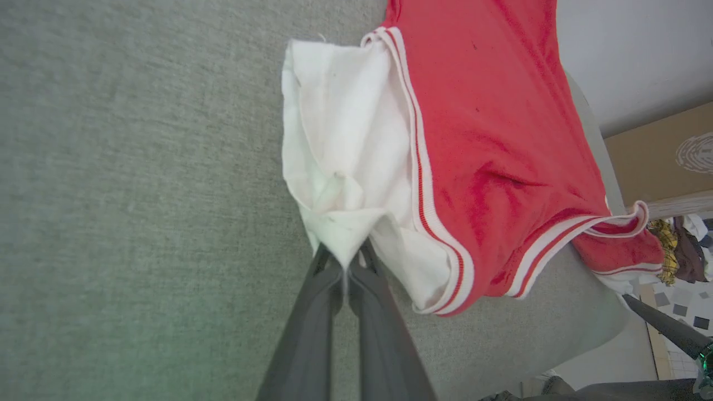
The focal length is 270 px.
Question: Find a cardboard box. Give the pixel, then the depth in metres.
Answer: (662, 156), 0.69 m

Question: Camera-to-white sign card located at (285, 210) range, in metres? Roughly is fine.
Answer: no white sign card visible

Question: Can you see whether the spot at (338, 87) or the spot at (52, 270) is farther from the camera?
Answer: the spot at (338, 87)

